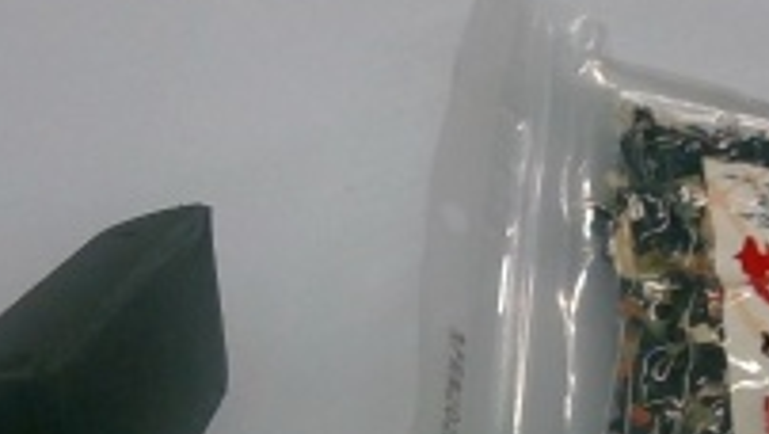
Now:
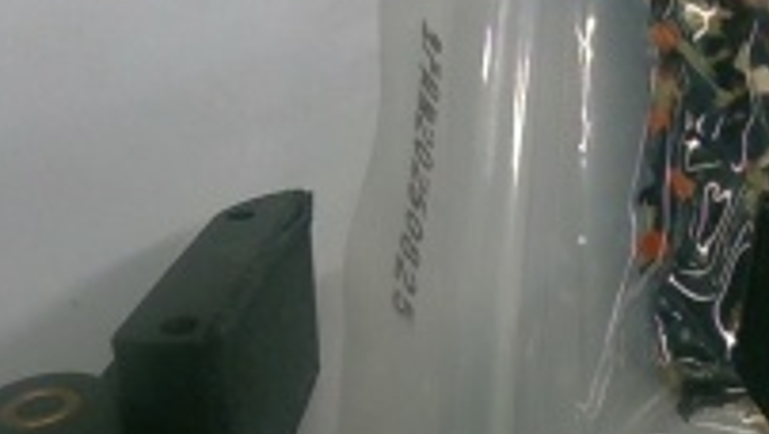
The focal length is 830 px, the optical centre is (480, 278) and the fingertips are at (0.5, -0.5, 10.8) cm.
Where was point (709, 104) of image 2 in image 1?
[662, 355]
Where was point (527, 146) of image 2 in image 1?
[526, 403]
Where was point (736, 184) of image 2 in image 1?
[682, 409]
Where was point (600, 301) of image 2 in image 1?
out of view
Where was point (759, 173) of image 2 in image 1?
[698, 402]
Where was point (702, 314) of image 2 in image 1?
out of view
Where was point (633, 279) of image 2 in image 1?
out of view
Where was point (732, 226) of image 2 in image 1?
out of view
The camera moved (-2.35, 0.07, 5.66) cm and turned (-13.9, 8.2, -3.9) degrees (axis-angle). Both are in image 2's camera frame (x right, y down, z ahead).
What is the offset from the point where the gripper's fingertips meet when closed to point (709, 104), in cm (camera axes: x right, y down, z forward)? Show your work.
In image 1: (662, 355)
Lens distortion: small
Corrected for the turn = (662, 355) rotated by (13.9, -8.2, 3.9) degrees = (542, 161)
Shift in x = 542 − 709 = -167 px
Pixels from centre = 542 − 480 = 62 px
Depth = (focal length × move right − pixels from centre × move ahead) / shift = (830 × (-2.35) − 62 × 5.66) / (-167) = (-1950.5 − 350.92) / (-167) = -2301.42 / (-167) = 13.8 cm
Right of the camera = (x − centre x) × depth / focal length = (709 − 480) × 13.8 / 830 = 3.8 cm
Down from the camera = (y − centre y) × depth / focal length = (104 − 278) × 13.8 / 830 = -2.9 cm
Offset = (right, down, depth) − fingertips = (3.8, -2.9, 13.8) − (0.5, -0.5, 10.8) = (3.3, -2.4, 3.0) cm
Between the fingers? no
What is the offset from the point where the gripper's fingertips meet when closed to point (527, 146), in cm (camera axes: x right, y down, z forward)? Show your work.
In image 1: (526, 403)
Lens distortion: small
Corrected for the turn = (526, 403) rotated by (13.9, -8.2, 3.9) degrees = (405, 199)
Shift in x = 405 − 527 = -122 px
Pixels from centre = 405 − 480 = -75 px
Depth = (focal length × move right − pixels from centre × move ahead) / shift = (830 × (-2.35) − (-75) × 5.66) / (-122) = (-1950.5 − (-424.5)) / (-122) = -1526 / (-122) = 12.5 cm
Right of the camera = (x − centre x) × depth / focal length = (527 − 480) × 12.5 / 830 = 0.7 cm
Down from the camera = (y − centre y) × depth / focal length = (146 − 278) × 12.5 / 830 = -2.0 cm
Offset = (right, down, depth) − fingertips = (0.7, -2.0, 12.5) − (0.5, -0.5, 10.8) = (0.2, -1.5, 1.7) cm
Between the fingers? no
